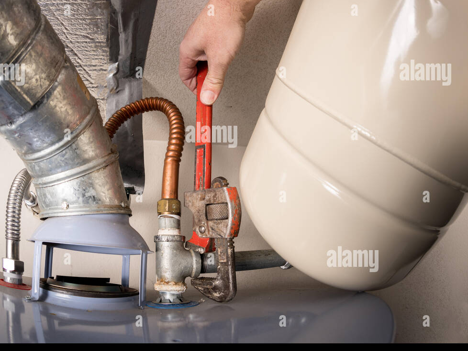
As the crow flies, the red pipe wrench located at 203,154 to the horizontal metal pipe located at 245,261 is 151 millimetres.
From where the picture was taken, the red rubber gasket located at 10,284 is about 641 millimetres away.
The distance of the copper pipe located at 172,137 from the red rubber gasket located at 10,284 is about 283 millimetres.
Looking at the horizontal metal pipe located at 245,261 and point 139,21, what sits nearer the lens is the horizontal metal pipe located at 245,261.
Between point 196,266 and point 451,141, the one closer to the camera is point 451,141.
